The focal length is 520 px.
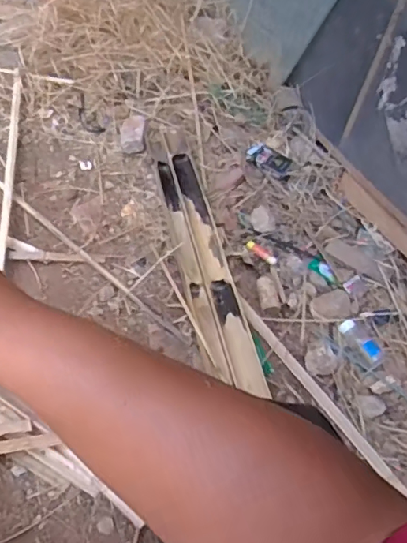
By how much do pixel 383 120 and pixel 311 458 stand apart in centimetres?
98.5

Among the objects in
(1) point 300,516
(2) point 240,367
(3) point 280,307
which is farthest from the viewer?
(3) point 280,307

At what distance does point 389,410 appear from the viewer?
3.143 feet

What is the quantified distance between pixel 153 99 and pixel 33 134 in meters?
0.33

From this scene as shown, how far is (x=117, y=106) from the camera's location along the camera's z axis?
1.39 metres

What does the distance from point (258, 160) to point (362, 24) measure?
0.39 m

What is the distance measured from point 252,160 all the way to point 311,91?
0.28 metres

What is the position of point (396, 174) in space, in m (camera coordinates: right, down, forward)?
(0.397, -0.200, 1.078)

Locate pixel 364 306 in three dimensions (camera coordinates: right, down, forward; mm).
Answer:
(320, 69, 1057)

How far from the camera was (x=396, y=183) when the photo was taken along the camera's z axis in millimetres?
1080

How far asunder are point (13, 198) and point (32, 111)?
0.30m

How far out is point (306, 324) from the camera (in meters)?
1.03

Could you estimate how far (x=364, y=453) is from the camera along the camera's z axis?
90.4cm

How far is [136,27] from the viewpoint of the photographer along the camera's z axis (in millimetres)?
1464

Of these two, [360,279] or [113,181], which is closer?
[360,279]

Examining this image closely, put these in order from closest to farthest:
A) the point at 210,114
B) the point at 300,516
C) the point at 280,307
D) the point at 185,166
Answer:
the point at 300,516 < the point at 280,307 < the point at 185,166 < the point at 210,114

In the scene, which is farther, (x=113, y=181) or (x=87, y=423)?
(x=113, y=181)

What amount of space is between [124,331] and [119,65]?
778mm

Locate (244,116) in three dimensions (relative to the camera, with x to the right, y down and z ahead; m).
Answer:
(0.110, -0.414, 1.377)

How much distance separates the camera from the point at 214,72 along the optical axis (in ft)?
4.71

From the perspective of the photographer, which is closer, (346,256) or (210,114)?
(346,256)

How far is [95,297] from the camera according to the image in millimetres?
1052

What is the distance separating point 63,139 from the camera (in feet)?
4.36
